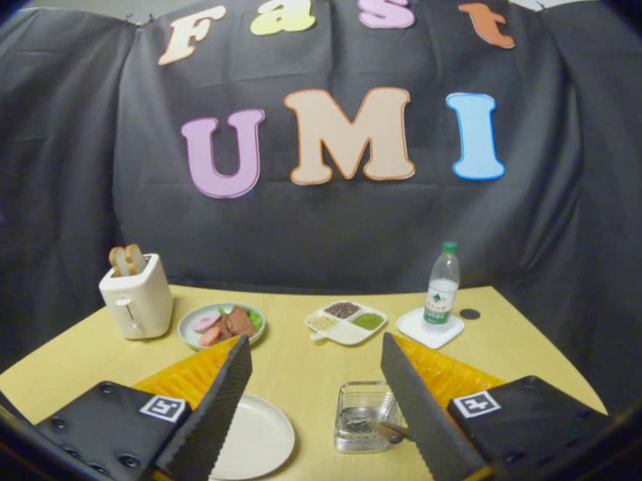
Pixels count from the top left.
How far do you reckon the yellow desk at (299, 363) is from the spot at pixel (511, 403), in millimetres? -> Roughly 499 millimetres
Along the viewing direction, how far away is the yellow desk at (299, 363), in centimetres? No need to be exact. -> Roughly 49 centimetres
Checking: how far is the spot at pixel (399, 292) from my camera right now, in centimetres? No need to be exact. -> Roughly 85 centimetres
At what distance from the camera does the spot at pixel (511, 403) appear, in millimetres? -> Roughly 57 millimetres
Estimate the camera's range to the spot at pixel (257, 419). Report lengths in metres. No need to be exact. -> Roughly 0.32 metres
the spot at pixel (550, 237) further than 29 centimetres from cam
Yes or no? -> Yes
